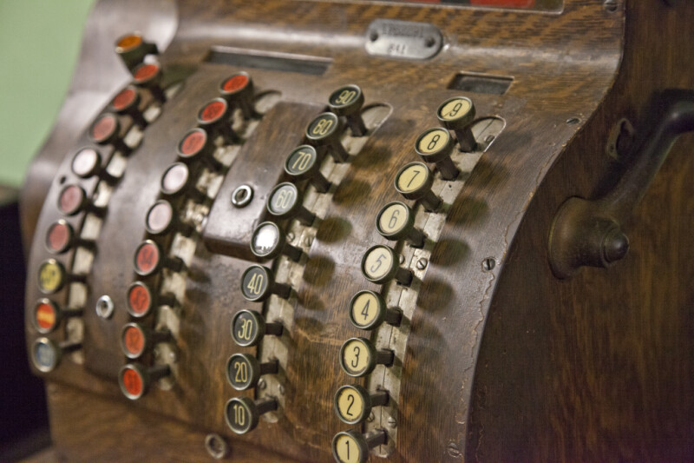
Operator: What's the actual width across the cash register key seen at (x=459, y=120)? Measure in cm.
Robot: 1.6 cm.
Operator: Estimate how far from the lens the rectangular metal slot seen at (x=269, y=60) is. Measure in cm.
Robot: 73.9 cm.
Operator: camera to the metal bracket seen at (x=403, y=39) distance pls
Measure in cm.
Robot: 69.2 cm.
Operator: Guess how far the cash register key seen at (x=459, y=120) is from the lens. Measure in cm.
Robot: 59.8 cm.
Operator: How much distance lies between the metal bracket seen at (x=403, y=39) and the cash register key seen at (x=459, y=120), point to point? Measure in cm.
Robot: 11.1 cm.
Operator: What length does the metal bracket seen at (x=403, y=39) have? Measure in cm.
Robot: 4.2 cm.
